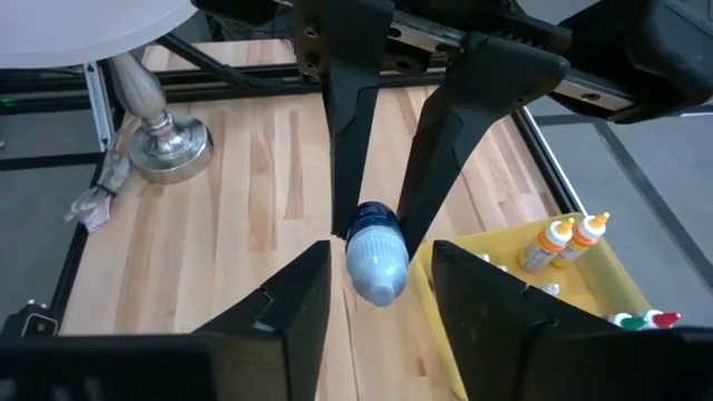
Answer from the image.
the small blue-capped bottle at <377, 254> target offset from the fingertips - Left by 0.00 meters, up by 0.01 meters and back by 0.01 meters
